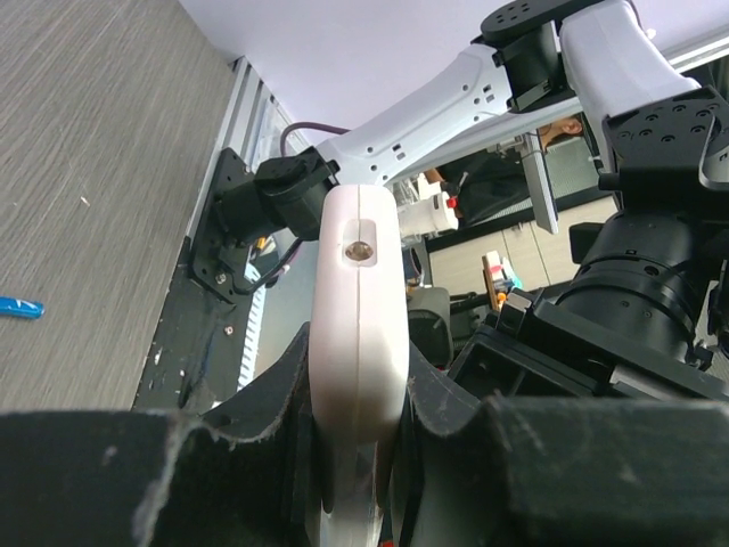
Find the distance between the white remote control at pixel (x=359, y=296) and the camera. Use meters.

approx. 0.081 metres

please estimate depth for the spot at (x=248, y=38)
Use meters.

approx. 0.654 metres

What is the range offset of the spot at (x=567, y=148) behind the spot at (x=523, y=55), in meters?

approx. 4.040 metres

